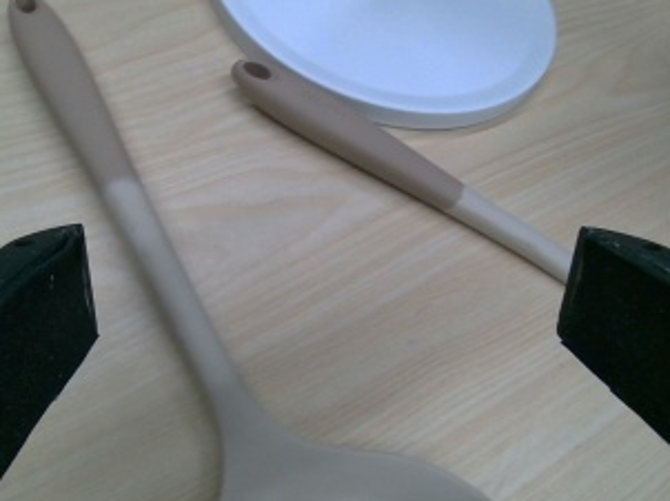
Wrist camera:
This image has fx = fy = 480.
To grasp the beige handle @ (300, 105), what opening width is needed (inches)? 0.8 inches
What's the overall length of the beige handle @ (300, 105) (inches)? 4.6 inches
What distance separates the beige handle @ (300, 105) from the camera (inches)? 8.5 inches
